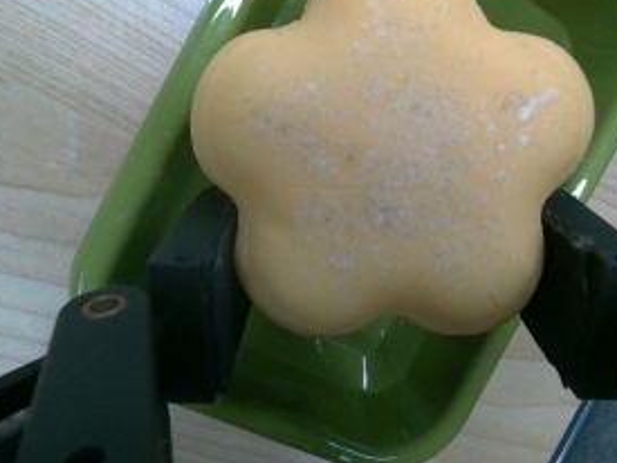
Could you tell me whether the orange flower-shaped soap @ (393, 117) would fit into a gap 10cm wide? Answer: yes
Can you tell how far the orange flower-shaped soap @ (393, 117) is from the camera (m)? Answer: I'd estimate 0.070m.
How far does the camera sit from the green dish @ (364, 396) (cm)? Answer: It's about 13.2cm away.
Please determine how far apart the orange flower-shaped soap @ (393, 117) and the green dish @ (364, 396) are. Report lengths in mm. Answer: Roughly 90mm.
